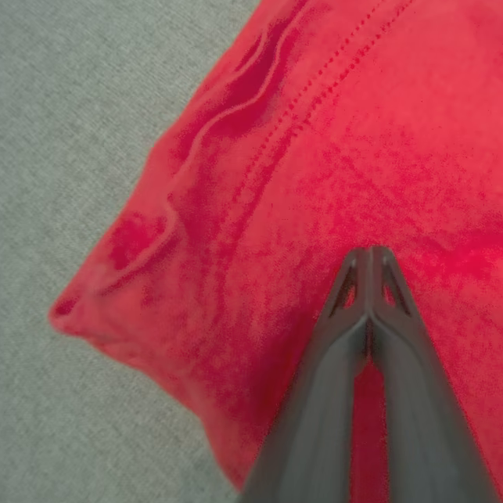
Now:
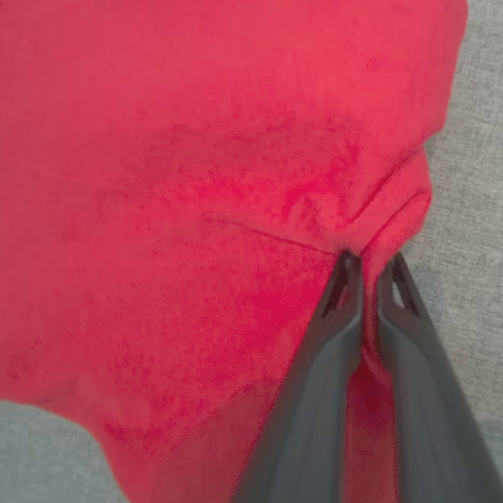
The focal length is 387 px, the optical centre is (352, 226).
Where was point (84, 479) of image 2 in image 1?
out of view
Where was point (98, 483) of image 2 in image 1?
out of view
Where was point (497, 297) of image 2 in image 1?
out of view
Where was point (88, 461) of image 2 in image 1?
out of view
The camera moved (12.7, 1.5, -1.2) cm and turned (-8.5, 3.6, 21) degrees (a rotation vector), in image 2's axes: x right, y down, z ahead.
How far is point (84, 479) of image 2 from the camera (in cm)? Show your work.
In image 1: out of view, so can't triangulate
Depth ≈ 14.2 cm
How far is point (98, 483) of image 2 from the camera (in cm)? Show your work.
In image 1: out of view, so can't triangulate
Depth ≈ 14.2 cm
